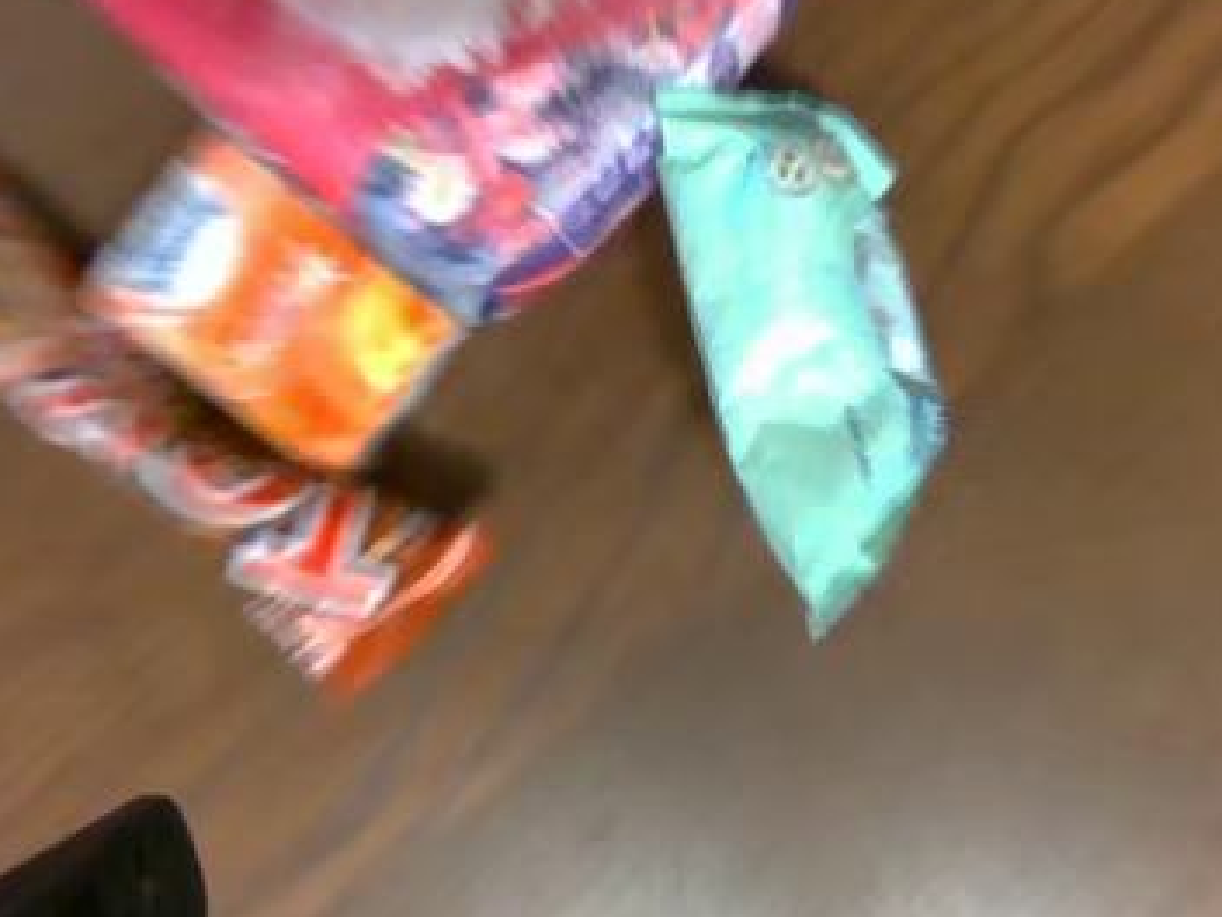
**Question:** In which direction, leftward or rightward from the camera, would a sideways sweep of the pale green packet at (779, 175) bring it into contact with the orange-red snack packet at (237, 286)?
**Answer:** Leftward

**Question:** Working leftmost-first in the camera view, which should be grasped before the other, the orange-red snack packet at (237, 286) or the pale green packet at (779, 175)?
**Answer:** The orange-red snack packet

